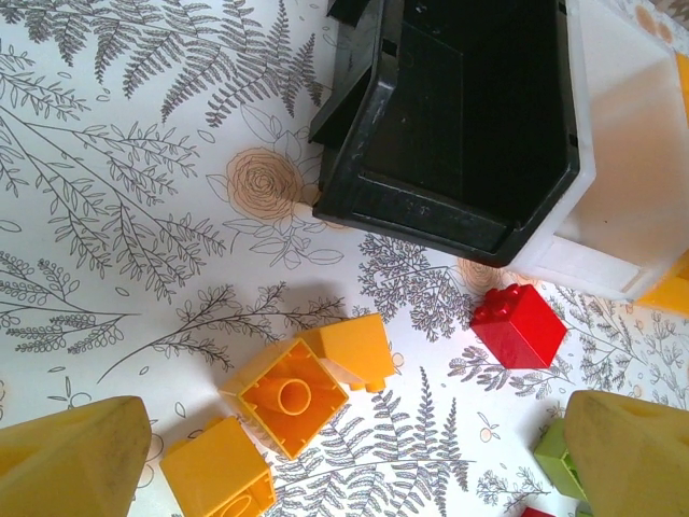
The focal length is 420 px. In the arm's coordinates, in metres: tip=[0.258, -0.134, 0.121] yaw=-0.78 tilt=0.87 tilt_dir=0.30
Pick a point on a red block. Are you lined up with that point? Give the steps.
Red block: pixel (515, 322)
Spot straight below the gripper: (262, 402)
Error right in the picture ≈ 0.143 m
Error up in the picture ≈ 0.036 m
Picture right, in the arm's axes = (cos(yaw), sin(yaw)) = (cos(-0.78), sin(-0.78)) = (0.711, -0.703)
Picture up, in the arm's axes = (-sin(yaw), cos(yaw)) = (0.703, 0.711)
Move = error right × picture right + error up × picture up = 0.143 × (0.711, -0.703) + 0.036 × (0.703, 0.711) = (0.127, -0.075) m
Target = tip + move = (0.258, -0.134) + (0.127, -0.075) = (0.385, -0.209) m
Length of the move = √(0.127² + (-0.075)²) = 0.147 m
Lined up (within 0.02 m)? 0.147 ≥ 0.02, so no
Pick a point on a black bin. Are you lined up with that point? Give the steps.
Black bin: pixel (446, 126)
Spot straight below the gripper: (262, 402)
Error right in the picture ≈ 0.129 m
Error up in the picture ≈ 0.171 m
Picture right, in the arm's axes = (cos(yaw), sin(yaw)) = (cos(-0.78), sin(-0.78)) = (0.711, -0.703)
Picture up, in the arm's axes = (-sin(yaw), cos(yaw)) = (0.703, 0.711)
Move = error right × picture right + error up × picture up = 0.129 × (0.711, -0.703) + 0.171 × (0.703, 0.711) = (0.212, 0.031) m
Target = tip + move = (0.258, -0.134) + (0.212, 0.031) = (0.470, -0.103) m
Length of the move = √(0.212² + 0.031²) = 0.214 m
Lined up (within 0.02 m)? 0.214 ≥ 0.02, so no
